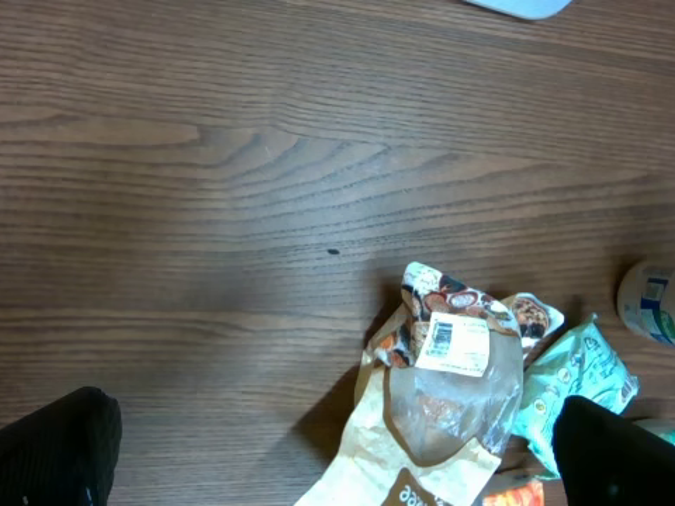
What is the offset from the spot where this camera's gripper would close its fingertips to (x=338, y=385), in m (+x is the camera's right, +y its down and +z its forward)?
(0.002, 0.062, 0.236)

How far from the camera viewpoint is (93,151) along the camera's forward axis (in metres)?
0.287

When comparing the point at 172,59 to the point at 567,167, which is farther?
the point at 567,167

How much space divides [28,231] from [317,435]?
0.770 feet

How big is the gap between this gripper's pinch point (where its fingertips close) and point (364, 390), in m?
0.212

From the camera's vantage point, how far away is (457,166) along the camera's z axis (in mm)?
343

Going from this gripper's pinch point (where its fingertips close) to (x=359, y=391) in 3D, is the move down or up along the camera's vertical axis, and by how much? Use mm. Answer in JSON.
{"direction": "down", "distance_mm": 59}

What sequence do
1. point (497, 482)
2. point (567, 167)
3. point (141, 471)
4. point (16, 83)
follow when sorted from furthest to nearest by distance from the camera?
point (567, 167) → point (497, 482) → point (141, 471) → point (16, 83)

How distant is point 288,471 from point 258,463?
0.024 meters

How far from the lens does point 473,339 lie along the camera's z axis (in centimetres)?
29.7

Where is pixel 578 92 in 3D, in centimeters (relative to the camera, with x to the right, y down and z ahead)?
(19.2, -12.8, 36.3)

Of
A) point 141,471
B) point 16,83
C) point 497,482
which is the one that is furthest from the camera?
point 497,482

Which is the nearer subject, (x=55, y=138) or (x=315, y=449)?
(x=55, y=138)

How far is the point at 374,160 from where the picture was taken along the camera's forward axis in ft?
1.077

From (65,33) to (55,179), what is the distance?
9.1 cm

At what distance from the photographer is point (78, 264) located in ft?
0.945

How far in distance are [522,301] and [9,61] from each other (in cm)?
37.0

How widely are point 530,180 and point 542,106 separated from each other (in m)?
0.059

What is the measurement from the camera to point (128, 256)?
295 mm

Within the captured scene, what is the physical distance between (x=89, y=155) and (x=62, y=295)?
0.298 ft

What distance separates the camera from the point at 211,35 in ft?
0.983

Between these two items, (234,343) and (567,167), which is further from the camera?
(567,167)

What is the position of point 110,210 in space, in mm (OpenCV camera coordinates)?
(-146, -27, 291)

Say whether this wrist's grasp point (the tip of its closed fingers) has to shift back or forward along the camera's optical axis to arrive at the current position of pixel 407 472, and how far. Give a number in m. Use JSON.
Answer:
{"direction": "forward", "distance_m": 0.195}

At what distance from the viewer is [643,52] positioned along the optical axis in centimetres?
37.5

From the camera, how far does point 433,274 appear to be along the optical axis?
0.281 m

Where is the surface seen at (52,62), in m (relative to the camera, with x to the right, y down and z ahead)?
(-0.177, -0.118, 0.280)
